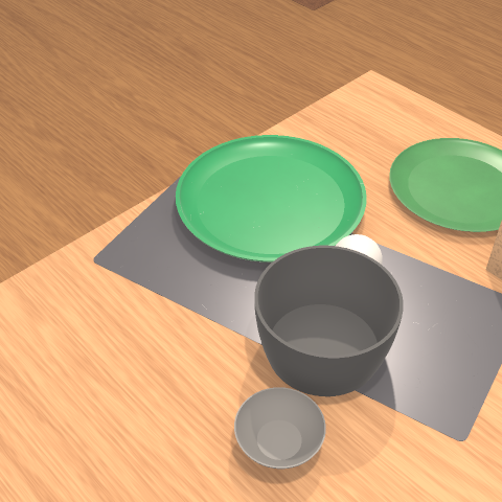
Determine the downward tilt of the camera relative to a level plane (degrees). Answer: around 45°
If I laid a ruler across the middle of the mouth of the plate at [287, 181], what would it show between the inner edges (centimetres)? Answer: around 22.7 cm
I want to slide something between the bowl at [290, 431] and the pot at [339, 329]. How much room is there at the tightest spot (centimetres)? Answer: around 1.1 cm
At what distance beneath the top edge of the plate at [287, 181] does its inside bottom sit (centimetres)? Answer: around 1.5 cm
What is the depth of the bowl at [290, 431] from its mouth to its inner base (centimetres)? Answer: around 2.4 cm
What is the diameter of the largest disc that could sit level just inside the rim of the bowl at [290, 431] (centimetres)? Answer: around 8.1 cm
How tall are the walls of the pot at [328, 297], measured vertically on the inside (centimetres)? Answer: around 7.7 cm
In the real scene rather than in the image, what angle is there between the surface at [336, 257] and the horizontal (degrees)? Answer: around 87°
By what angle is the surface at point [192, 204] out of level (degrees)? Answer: around 23°
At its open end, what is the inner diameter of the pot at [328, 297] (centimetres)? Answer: around 13.7 cm
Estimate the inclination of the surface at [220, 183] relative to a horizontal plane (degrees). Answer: around 0°
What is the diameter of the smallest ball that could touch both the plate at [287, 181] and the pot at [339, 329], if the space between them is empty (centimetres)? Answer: around 4.8 cm
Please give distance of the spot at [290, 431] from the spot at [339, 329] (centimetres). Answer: around 13.4 cm
